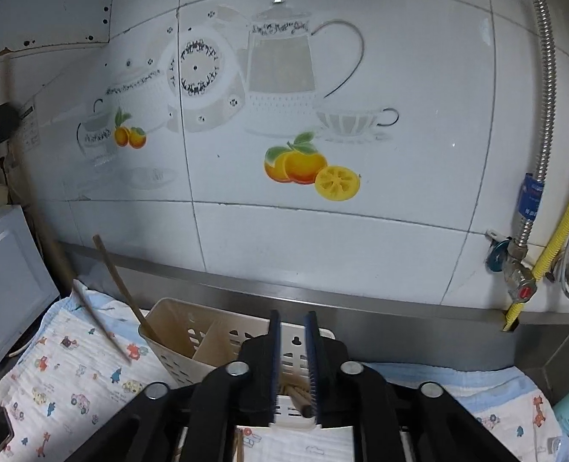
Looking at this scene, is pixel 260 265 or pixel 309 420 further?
pixel 260 265

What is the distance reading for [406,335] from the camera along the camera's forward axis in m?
0.298

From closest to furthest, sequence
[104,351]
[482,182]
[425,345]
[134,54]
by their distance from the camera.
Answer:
[482,182] < [134,54] < [425,345] < [104,351]

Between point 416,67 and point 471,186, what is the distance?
131 millimetres

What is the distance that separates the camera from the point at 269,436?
0.813ft

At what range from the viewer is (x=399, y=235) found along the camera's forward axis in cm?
26.8

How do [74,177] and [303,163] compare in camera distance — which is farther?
[74,177]

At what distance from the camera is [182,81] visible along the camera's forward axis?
246 mm

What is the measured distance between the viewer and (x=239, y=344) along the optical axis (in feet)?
0.907

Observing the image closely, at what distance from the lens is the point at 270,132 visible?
25.4 centimetres

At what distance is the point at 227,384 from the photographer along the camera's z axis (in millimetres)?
66

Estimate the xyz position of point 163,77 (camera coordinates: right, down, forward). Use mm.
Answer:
(-141, -183, 247)

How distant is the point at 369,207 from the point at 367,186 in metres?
0.023

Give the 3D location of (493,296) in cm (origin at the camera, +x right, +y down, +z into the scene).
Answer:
(28.3, 8.2, 26.4)

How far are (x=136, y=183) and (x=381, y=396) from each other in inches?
14.90

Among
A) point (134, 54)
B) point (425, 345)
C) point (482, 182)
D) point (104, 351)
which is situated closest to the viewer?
point (482, 182)

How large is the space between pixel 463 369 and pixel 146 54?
0.630m

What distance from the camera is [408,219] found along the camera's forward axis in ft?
0.845

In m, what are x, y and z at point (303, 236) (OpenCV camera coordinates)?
(0.022, 0.006, 0.301)

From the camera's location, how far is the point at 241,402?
6.3cm

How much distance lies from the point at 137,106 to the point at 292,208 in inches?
9.44

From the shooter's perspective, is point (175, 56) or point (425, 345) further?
point (425, 345)

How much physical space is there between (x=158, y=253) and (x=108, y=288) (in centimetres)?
17.5
